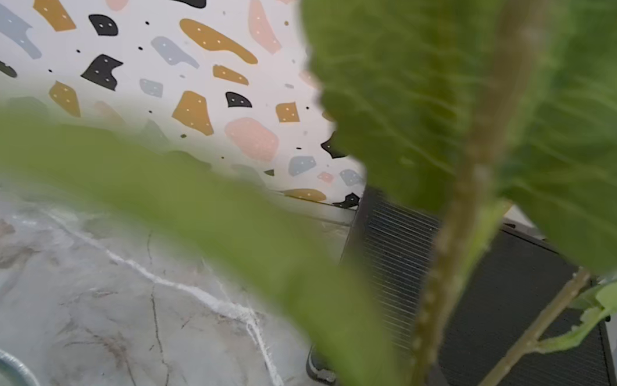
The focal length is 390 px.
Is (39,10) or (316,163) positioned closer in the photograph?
(39,10)

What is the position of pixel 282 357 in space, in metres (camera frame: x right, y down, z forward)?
(-0.019, 0.141, 0.393)

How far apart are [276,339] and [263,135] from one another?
194 millimetres

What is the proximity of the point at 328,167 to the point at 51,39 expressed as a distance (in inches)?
10.93

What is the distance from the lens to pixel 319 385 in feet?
1.25

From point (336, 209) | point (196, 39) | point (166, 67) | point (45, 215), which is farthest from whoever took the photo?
point (336, 209)

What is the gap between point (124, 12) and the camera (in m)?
0.36

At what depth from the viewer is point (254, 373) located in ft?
1.26

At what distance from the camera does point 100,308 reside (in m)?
0.40

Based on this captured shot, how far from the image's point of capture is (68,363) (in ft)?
1.23

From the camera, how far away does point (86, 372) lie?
37.2 cm

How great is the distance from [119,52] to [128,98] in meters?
0.05

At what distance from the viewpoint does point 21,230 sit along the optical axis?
16.76 inches

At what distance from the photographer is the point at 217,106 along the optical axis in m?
0.42

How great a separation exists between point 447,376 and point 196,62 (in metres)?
0.35

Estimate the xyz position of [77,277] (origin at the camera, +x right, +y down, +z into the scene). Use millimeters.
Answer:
(-199, 67, 410)

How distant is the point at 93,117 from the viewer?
1.523 feet

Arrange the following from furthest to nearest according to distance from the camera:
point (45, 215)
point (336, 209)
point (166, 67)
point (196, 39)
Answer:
point (336, 209) → point (45, 215) → point (166, 67) → point (196, 39)

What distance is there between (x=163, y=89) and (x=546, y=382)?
45.1 centimetres

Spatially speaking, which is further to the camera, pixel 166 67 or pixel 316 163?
pixel 316 163

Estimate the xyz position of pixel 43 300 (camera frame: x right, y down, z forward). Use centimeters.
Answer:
(-21.6, 8.1, 39.7)

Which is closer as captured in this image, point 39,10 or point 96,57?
point 39,10

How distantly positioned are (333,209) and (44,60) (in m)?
0.32
